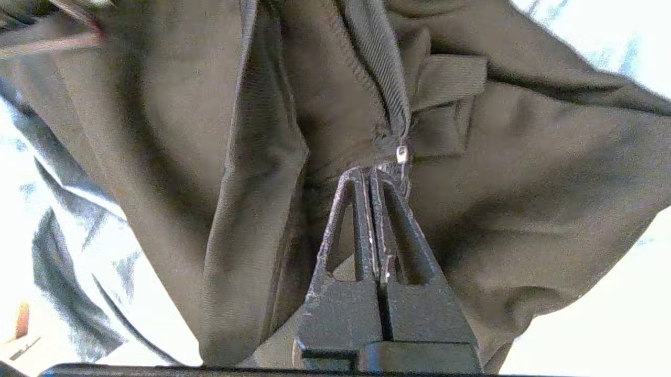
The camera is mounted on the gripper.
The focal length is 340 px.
- What's the camera's distance to the spot at <520, 67>? Tell me briefly.
- Approximately 21.1 cm.
- At what distance from the camera does the spot at <256, 271> appear? Tell me briefly.
- Estimated at 20.1 cm.
- Please compare the spot at <77, 202> and the spot at <331, 73> and say which is nearer to the camera. Tell me briefly.
- The spot at <331, 73> is closer to the camera.
- How far is the spot at <331, 73> to the spot at <520, 67>? Tell me briefly.
- I'd say 12.1 cm.
- How far does the camera sit from the spot at <456, 64>? Tell me briefly.
- 20.9 cm or so.
- How far does the camera sit from the spot at <560, 84>? Tell me briefly.
- About 21.3 cm from the camera.
